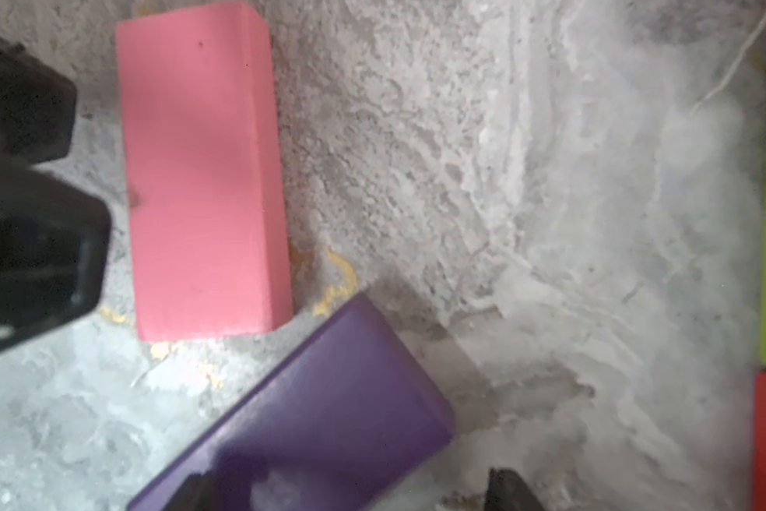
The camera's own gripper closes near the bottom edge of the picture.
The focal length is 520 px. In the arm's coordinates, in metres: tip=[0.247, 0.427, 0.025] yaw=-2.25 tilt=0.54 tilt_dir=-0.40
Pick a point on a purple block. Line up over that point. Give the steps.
Purple block: at (342, 422)
Where the gripper would land: (360, 505)
Gap right in the picture ≈ -0.003 m
Gap up in the picture ≈ 0.015 m
Picture right, in the arm's axes = (cos(yaw), sin(yaw)) = (cos(-2.25), sin(-2.25)) = (-0.628, -0.778)
Picture up, in the arm's axes = (-sin(yaw), cos(yaw)) = (0.778, -0.628)
Move = gap right * picture right + gap up * picture up = -0.003 * (-0.628, -0.778) + 0.015 * (0.778, -0.628) = (0.014, -0.007) m
Goal = tip + move = (0.247, 0.427) + (0.014, -0.007) = (0.261, 0.420) m
Distance to move = sqrt(0.014^2 + (-0.007)^2) = 0.016 m
Lined up before the move (within 0.02 m)? 0.016 < 0.02, so yes
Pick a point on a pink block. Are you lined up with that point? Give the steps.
Pink block: at (212, 283)
Where the gripper would land: (360, 505)
Gap right in the picture ≈ -0.028 m
Gap up in the picture ≈ 0.038 m
Picture right, in the arm's axes = (cos(yaw), sin(yaw)) = (cos(-2.25), sin(-2.25)) = (-0.628, -0.778)
Picture up, in the arm's axes = (-sin(yaw), cos(yaw)) = (0.778, -0.628)
Move = gap right * picture right + gap up * picture up = -0.028 * (-0.628, -0.778) + 0.038 * (0.778, -0.628) = (0.047, -0.002) m
Goal = tip + move = (0.247, 0.427) + (0.047, -0.002) = (0.294, 0.425) m
Distance to move = sqrt(0.047^2 + (-0.002)^2) = 0.047 m
Lined up (within 0.02 m)? 0.047 >= 0.02, so no
